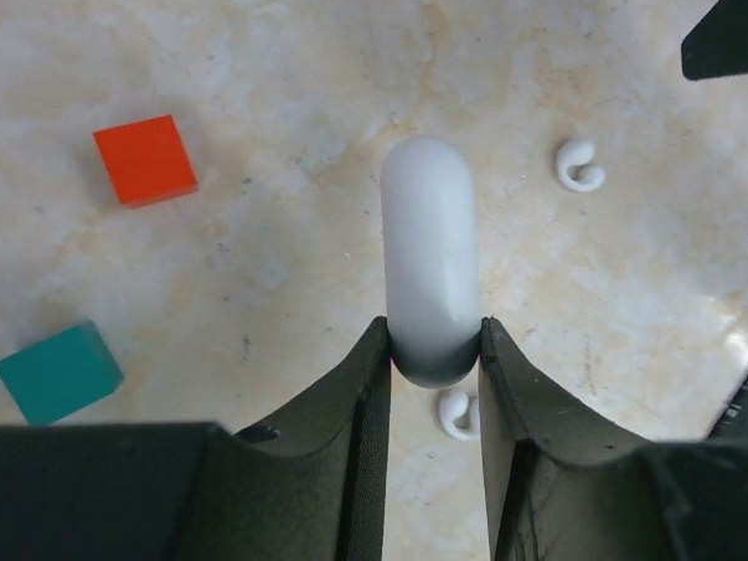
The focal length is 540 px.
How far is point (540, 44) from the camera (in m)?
0.27
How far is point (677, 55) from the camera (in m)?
0.31
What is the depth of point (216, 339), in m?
0.21
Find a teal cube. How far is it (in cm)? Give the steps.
Position in the image: (62, 374)
Opposite edges: (43, 341), (77, 409)
Apparent size = sqrt((77 - 43)**2 + (409 - 341)**2) = 76 px
Real size ~ 2.4 cm
Distance = focal length * real size / apparent size = 540 * 2.4 / 76 = 17.1 cm
